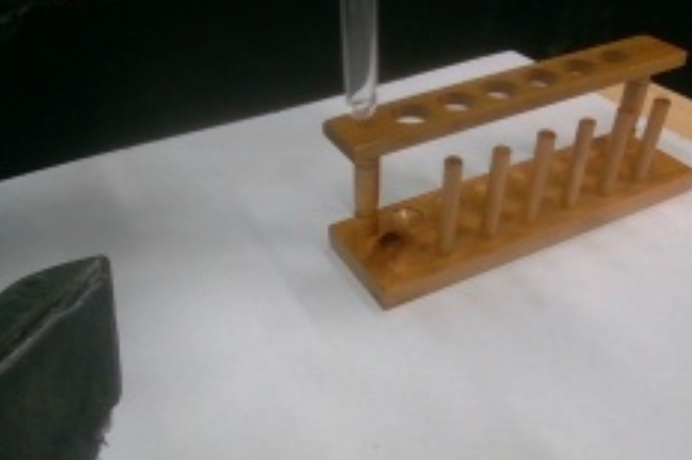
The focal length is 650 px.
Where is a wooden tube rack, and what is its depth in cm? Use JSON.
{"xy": [439, 237], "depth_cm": 35.9}
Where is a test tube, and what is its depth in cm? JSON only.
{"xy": [356, 22], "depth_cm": 25.7}
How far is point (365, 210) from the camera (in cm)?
36.8
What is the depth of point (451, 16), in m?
1.46
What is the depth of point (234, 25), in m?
1.09
